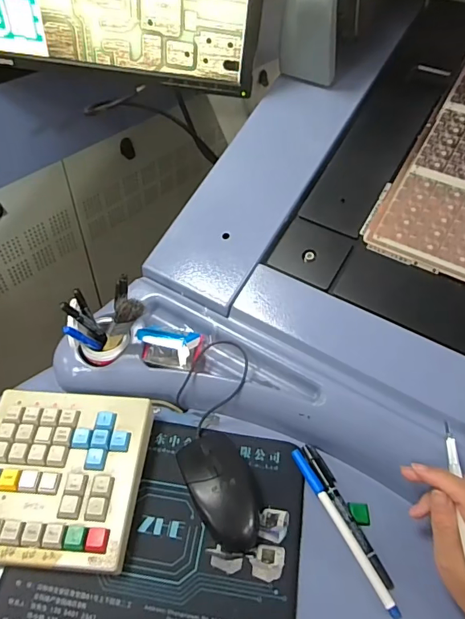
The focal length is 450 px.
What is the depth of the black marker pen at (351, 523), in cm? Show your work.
Edge pixels: (305, 444), (394, 587)
Actual size parallel to the image plane ~ 16.3 cm
Size in pixels = sqrt((394 - 305)**2 + (587 - 444)**2) = 168 px
Depth = focal length * actual size / size in pixels = 450 * 16.3 / 168 = 43.7 cm
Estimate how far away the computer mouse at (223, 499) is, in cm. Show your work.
Edge pixels: (198, 437), (252, 548)
Actual size parallel to the image plane ~ 11.9 cm
Size in pixels = sqrt((252 - 198)**2 + (548 - 437)**2) = 123 px
Depth = focal length * actual size / size in pixels = 450 * 11.9 / 123 = 43.5 cm
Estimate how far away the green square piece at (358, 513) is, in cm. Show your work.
Edge pixels: (360, 503), (360, 526)
Actual size parallel to the image plane ~ 2.2 cm
Size in pixels = 526 - 503 = 23 px
Depth = focal length * actual size / size in pixels = 450 * 2.2 / 23 = 43.0 cm
